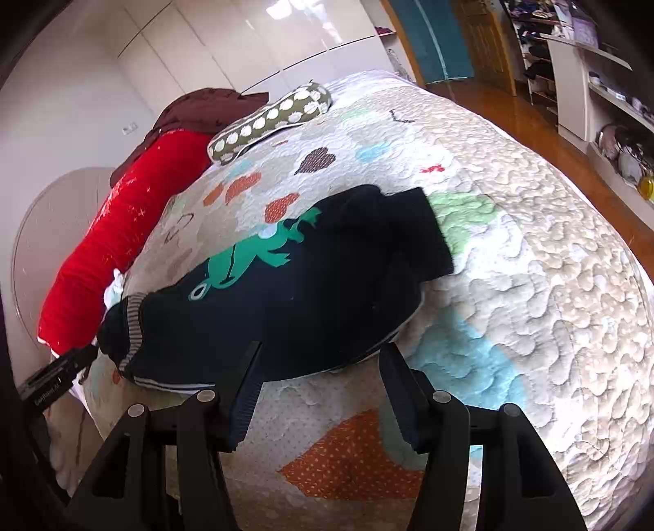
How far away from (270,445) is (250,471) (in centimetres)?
3.2

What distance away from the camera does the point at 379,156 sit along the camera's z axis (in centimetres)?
28.6

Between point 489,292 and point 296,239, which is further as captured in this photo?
point 296,239

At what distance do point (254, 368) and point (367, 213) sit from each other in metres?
0.106

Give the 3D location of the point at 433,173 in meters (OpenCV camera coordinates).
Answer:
(0.114, -0.110, 0.223)

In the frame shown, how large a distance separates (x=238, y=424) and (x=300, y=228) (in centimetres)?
15.9

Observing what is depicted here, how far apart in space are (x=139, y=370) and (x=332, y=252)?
251 mm

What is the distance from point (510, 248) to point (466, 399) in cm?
10.6

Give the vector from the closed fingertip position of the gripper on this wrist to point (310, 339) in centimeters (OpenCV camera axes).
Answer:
(-0.9, 0.1, 3.0)

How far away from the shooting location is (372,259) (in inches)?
5.88

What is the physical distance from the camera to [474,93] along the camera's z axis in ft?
5.119

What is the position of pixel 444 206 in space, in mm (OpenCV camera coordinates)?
(106, -65, 192)

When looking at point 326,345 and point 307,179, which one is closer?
point 326,345

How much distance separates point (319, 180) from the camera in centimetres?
32.1

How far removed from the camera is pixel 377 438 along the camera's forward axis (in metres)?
0.118

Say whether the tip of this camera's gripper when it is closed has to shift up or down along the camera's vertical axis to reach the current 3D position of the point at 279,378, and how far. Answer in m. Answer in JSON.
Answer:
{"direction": "down", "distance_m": 0.029}

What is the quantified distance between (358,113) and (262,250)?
41.7cm

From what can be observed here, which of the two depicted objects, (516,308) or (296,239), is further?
(296,239)

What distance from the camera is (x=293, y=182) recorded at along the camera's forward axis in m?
0.358

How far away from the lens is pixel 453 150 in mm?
229

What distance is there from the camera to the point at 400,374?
0.287 feet

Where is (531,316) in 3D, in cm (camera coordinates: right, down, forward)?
(12.8, 2.2, 11.3)

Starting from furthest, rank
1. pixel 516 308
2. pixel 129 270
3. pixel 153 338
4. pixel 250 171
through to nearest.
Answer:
pixel 129 270 → pixel 250 171 → pixel 153 338 → pixel 516 308

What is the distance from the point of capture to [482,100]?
1427mm

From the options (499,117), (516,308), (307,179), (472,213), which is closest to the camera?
(516,308)

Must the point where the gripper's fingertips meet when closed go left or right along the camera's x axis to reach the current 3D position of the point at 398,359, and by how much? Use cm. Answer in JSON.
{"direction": "right", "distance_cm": 3.0}

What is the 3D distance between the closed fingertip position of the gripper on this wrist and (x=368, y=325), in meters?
0.031
